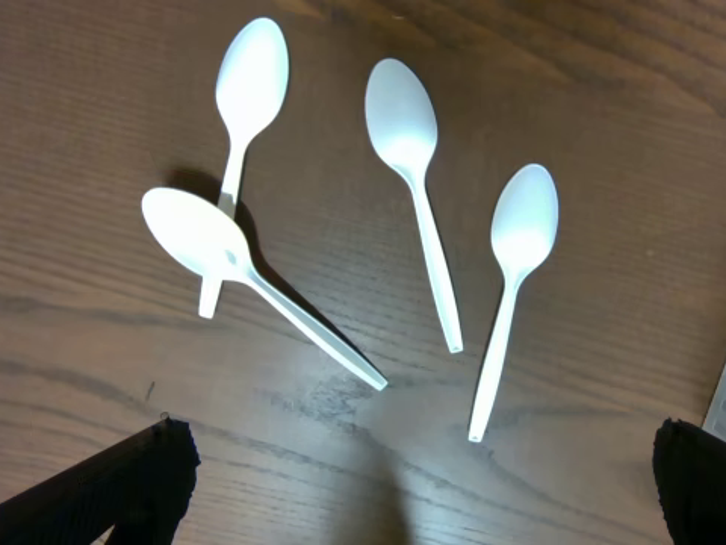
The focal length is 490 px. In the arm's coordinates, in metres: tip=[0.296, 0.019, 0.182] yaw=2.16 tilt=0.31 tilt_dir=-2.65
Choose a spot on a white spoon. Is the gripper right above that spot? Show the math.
White spoon: at (401, 118)
Going straight down, the gripper lands at: (407, 282)
Offset right in the picture ≈ -0.004 m
Offset up in the picture ≈ 0.091 m
Picture right, in the arm's axes = (cos(yaw), sin(yaw)) = (cos(2.16), sin(2.16)) = (-0.556, 0.831)
Picture up, in the arm's axes = (-sin(yaw), cos(yaw)) = (-0.831, -0.556)
Move = offset right × picture right + offset up × picture up = -0.004 × (-0.556, 0.831) + 0.091 × (-0.831, -0.556) = (-0.073, -0.054) m
Target = tip + move = (0.296, 0.019) + (-0.073, -0.054) = (0.223, -0.035) m
Length of the move = √((-0.073)² + (-0.054)²) = 0.091 m
Lined up (within 0.02 m)? 0.091 ≥ 0.02, so no
